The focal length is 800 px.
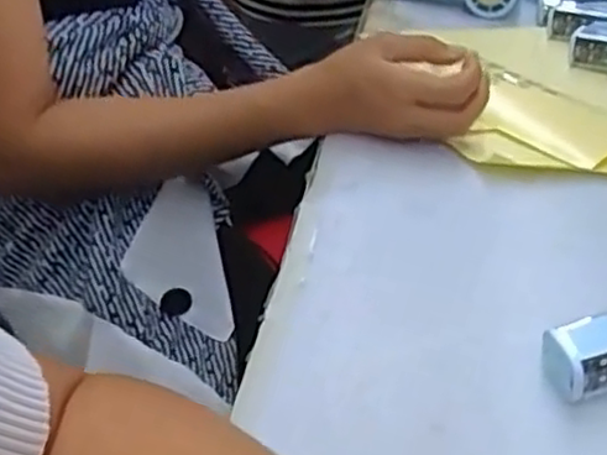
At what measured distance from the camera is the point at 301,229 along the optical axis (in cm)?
53.2

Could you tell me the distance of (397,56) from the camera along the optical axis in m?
0.62

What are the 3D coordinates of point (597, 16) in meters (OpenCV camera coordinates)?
(0.299, -0.215, 0.811)

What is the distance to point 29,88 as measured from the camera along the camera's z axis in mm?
627

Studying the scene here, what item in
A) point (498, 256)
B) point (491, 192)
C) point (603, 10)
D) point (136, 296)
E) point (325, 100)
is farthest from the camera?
point (603, 10)

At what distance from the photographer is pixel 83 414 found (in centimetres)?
30.3

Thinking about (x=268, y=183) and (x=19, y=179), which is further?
(x=268, y=183)

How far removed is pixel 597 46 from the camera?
2.485ft

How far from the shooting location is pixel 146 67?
0.73 m

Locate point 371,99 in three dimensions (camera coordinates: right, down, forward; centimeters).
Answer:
(5.2, -9.2, 60.2)

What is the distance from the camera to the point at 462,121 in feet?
1.99

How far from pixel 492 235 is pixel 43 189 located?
35.0 cm

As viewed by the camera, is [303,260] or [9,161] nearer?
[303,260]

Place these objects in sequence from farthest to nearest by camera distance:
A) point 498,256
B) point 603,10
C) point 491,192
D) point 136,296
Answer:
point 603,10 > point 136,296 > point 491,192 > point 498,256

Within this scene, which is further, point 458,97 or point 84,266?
point 84,266

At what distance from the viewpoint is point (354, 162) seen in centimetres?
61.1

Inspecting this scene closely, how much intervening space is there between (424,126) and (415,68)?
0.137 feet

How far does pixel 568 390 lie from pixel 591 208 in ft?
0.63

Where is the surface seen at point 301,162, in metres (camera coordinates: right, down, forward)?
(0.001, -0.068, 0.903)

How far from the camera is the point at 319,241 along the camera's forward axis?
0.52 metres

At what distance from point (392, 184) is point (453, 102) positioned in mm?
80

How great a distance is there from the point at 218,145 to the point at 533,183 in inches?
9.78
